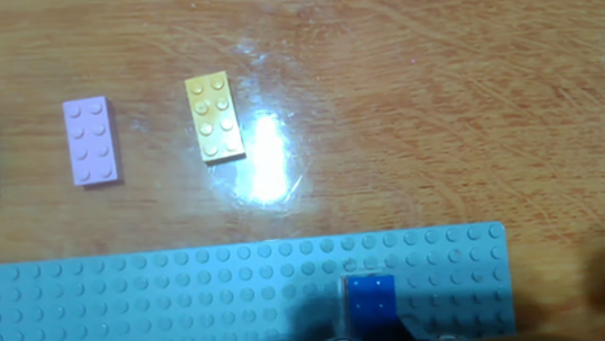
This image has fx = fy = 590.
Seen from the camera, the surface at (109, 17) lies at a depth of 0.234 m.
From the look of it, the surface at (15, 127) is 0.228 m from the camera.
From where the picture was taken, the surface at (43, 299) is about 0.217 m away.
The camera is separated from the surface at (235, 63) by 0.234 m.
Relative to the camera, the surface at (271, 171) sits at a depth of 0.230 m.
The surface at (578, 159) has a depth from the camera of 0.236 m.
